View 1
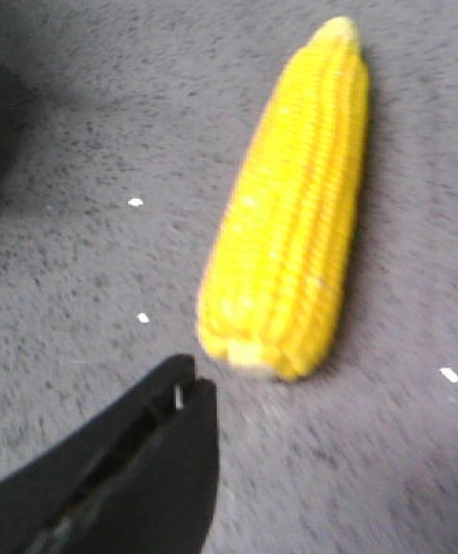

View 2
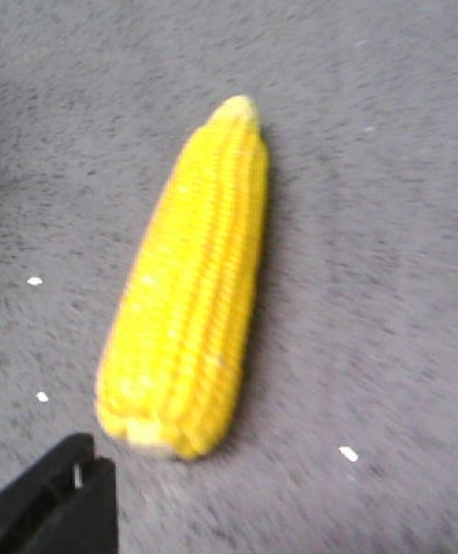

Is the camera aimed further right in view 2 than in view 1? Yes.
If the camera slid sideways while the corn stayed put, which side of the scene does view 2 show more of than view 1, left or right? Right.
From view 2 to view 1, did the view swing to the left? Yes.
